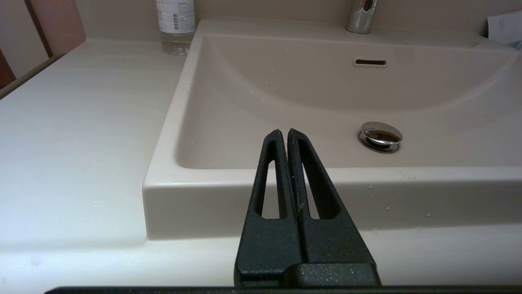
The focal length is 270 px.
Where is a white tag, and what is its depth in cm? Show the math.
Position in the image: (176, 17)
Opposite edges: (158, 16), (194, 16)
Size in the image = 194 − 158 = 36 px
Real size ≈ 6.3 cm
Distance = focal length × real size ÷ size in the image = 270 × 6.3 ÷ 36 = 47.2 cm
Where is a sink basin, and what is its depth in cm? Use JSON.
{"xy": [276, 74], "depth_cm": 47.7}
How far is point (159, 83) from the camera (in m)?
0.405
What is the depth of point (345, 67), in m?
0.486
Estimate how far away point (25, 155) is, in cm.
27.2
